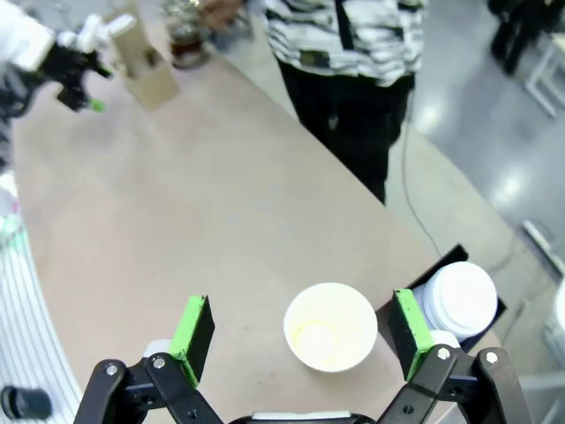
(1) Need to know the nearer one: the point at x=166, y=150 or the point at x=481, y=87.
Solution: The point at x=166, y=150.
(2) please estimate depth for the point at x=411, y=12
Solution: 0.45 m.
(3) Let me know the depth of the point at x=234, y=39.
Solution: 2.27 m.
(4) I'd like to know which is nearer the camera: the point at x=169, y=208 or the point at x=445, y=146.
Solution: The point at x=169, y=208.
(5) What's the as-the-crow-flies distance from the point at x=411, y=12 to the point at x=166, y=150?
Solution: 0.53 m.
